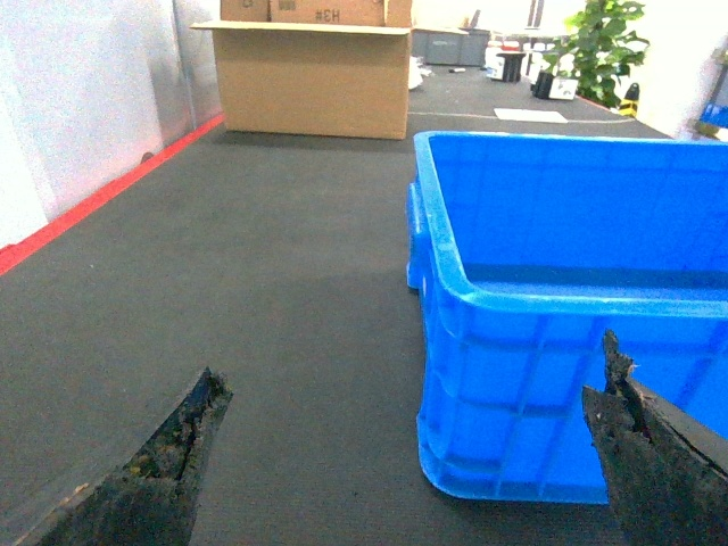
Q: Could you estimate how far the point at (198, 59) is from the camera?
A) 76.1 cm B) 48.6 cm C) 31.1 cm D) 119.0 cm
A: D) 119.0 cm
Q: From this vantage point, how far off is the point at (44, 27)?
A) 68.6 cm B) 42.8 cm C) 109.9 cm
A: A) 68.6 cm
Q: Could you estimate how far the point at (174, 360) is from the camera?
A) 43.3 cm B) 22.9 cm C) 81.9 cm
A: A) 43.3 cm
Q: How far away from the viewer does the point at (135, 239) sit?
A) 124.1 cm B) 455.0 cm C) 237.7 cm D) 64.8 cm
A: D) 64.8 cm
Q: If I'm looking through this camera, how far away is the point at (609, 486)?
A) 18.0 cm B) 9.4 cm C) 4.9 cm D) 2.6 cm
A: B) 9.4 cm
